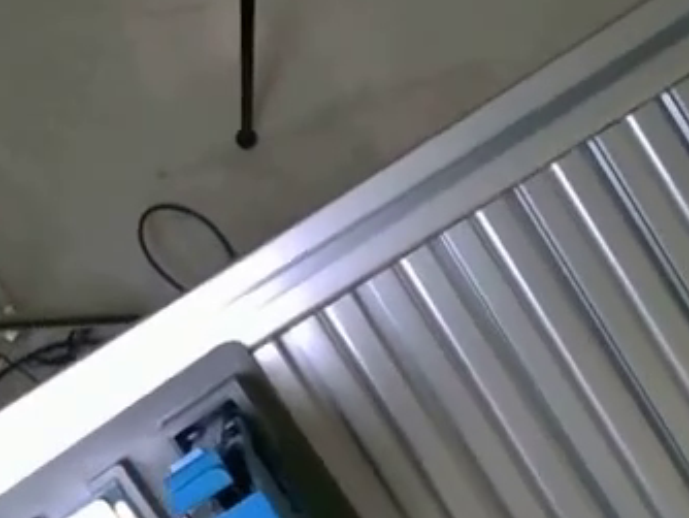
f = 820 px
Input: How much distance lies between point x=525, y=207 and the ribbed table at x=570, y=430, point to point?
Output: Best guess: 4.0in.
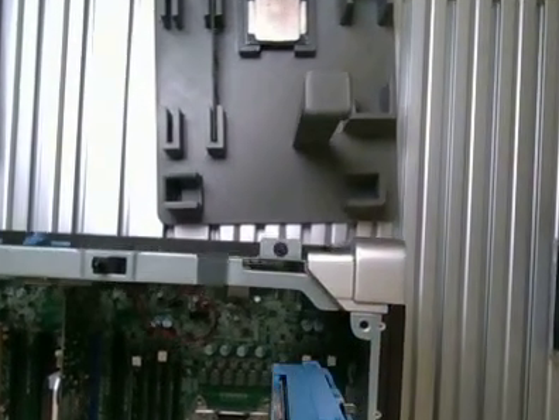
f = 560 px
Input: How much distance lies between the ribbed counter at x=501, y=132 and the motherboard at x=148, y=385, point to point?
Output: Best guess: 14.7in.
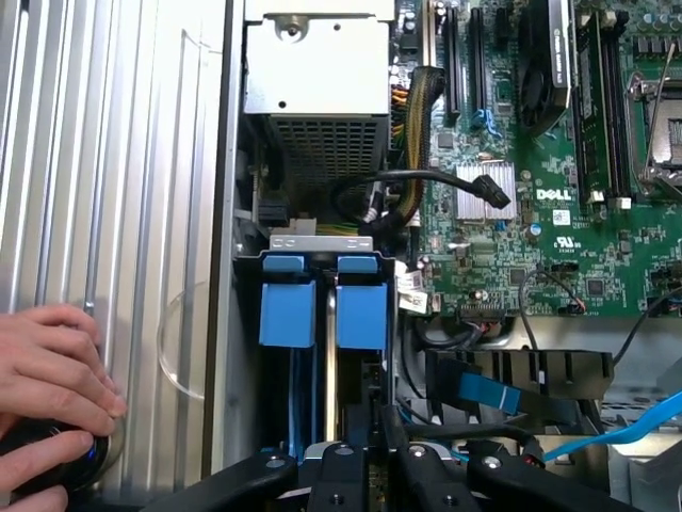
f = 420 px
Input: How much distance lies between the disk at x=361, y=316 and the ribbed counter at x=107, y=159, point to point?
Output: Best guess: 11.8in.
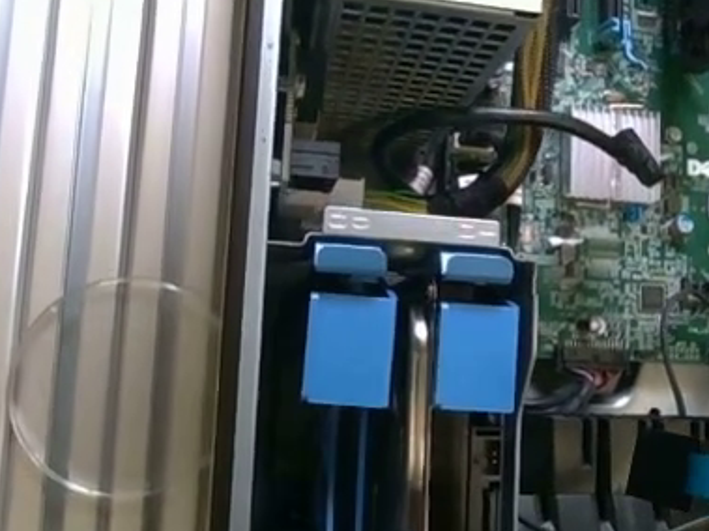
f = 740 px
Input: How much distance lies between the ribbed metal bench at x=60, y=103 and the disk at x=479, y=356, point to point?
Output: Best guess: 9.6in.
